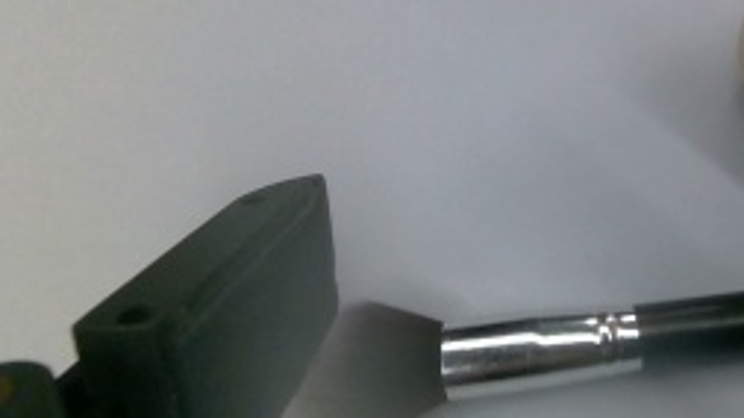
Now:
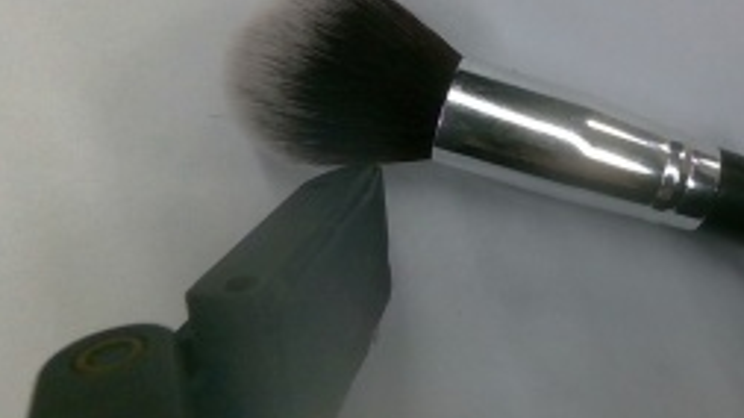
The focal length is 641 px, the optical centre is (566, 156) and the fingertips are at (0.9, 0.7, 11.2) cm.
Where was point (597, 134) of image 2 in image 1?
[546, 328]
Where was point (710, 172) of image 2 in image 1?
[630, 323]
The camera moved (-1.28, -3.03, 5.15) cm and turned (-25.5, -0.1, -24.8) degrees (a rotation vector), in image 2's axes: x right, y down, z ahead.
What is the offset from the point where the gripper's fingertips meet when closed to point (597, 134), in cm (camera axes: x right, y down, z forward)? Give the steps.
In image 1: (546, 328)
Lens distortion: small
With the camera's turn undone = (546, 328) rotated by (25.5, 0.1, 24.8) degrees = (539, 22)
Parallax in y = 22 - 134 = -112 px
Pixels from centre = 22 - 156 = -134 px
Depth = (focal length * move down - pixels from centre * move ahead) / parallax = (641 * (-3.03) - (-134) * 5.15) / (-112) = (-1942.23 - (-690.1)) / (-112) = -1252.13 / (-112) = 11.2 cm
Right of the camera = (x - centre x) * depth / focal length = (597 - 566) * 11.2 / 641 = 0.5 cm
Down from the camera = (y - centre y) * depth / focal length = (134 - 156) * 11.2 / 641 = -0.4 cm
From the fingertips = (right, down, depth) - fingertips = (0.5, -0.4, 11.2) - (0.9, 0.7, 11.2) = (-0.4, -1.1, 0.0) cm
Between the fingers? maybe
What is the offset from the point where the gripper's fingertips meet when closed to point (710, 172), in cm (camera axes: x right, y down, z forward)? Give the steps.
In image 1: (630, 323)
Lens distortion: small
With the camera's turn undone = (630, 323) rotated by (25.5, 0.1, 24.8) degrees = (616, 53)
Parallax in y = 53 - 172 = -119 px
Pixels from centre = 53 - 156 = -103 px
Depth = (focal length * move down - pixels from centre * move ahead) / parallax = (641 * (-3.03) - (-103) * 5.15) / (-119) = (-1942.23 - (-530.45)) / (-119) = -1411.78 / (-119) = 11.9 cm
Right of the camera = (x - centre x) * depth / focal length = (710 - 566) * 11.9 / 641 = 2.7 cm
Down from the camera = (y - centre y) * depth / focal length = (172 - 156) * 11.9 / 641 = 0.3 cm
From the fingertips = (right, down, depth) - fingertips = (2.7, 0.3, 11.9) - (0.9, 0.7, 11.2) = (1.8, -0.4, 0.7) cm
Between the fingers? maybe
